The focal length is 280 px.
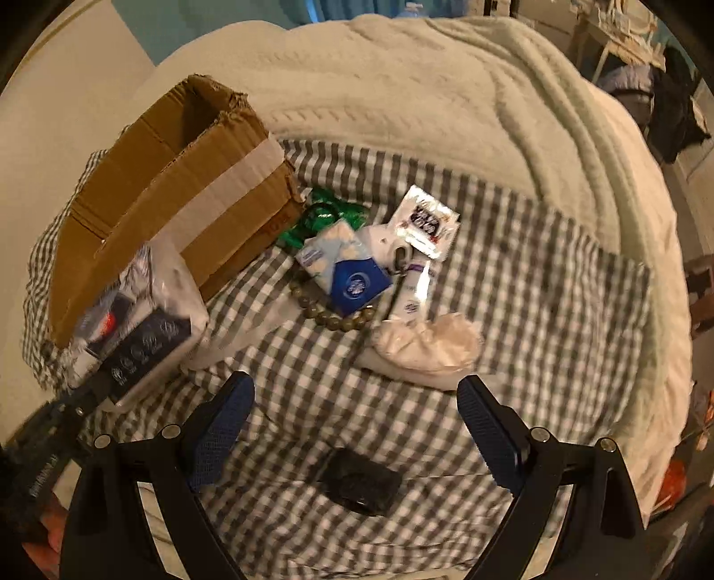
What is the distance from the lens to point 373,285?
229mm

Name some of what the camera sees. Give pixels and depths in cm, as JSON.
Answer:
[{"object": "blue tissue packet", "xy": [353, 277], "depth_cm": 22.8}, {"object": "checked cloth", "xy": [513, 312], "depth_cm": 23.0}, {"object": "box", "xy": [179, 205], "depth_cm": 16.0}, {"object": "cream blanket", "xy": [446, 89], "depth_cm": 29.9}, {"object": "cream cloth", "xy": [429, 348], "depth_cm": 20.8}, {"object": "tube", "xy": [415, 290], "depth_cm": 23.8}]

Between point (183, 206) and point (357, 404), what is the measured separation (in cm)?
20.9

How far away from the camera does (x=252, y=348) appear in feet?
0.774

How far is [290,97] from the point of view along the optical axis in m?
0.308

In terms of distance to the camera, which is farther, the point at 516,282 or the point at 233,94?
the point at 516,282

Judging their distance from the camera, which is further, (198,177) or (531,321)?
(531,321)

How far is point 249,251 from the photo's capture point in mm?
247

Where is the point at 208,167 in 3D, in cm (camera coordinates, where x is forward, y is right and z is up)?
(15.7, -10.4, 9.2)

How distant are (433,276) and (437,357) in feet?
0.250

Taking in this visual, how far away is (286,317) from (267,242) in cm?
7.8

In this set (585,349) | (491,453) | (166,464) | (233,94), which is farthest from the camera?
(585,349)

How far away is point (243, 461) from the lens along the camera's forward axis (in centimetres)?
20.9

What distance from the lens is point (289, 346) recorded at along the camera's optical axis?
237 millimetres

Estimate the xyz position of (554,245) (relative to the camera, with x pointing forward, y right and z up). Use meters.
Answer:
(0.234, 0.211, 0.056)

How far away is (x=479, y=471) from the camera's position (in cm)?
19.0

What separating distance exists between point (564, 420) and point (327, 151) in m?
0.385

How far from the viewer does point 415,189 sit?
25.6 cm
